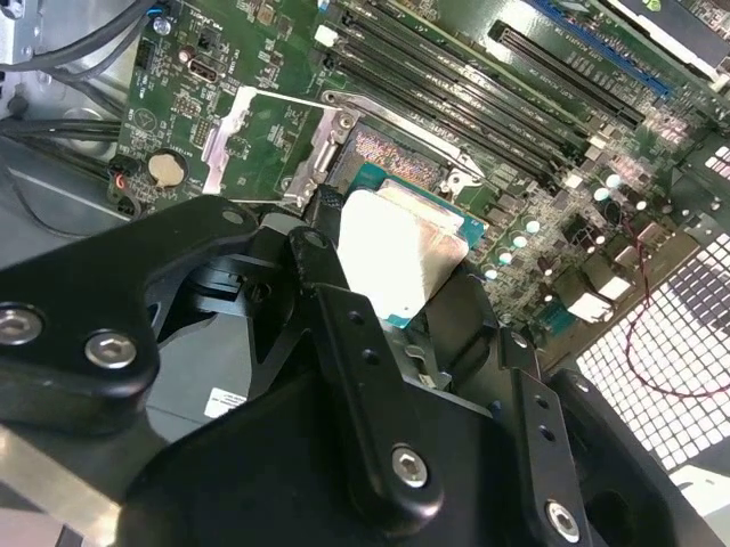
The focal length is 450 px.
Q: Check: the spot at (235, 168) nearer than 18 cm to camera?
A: No
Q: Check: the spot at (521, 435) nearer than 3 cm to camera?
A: No
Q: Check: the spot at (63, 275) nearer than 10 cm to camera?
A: Yes
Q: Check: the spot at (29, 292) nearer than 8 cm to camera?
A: Yes
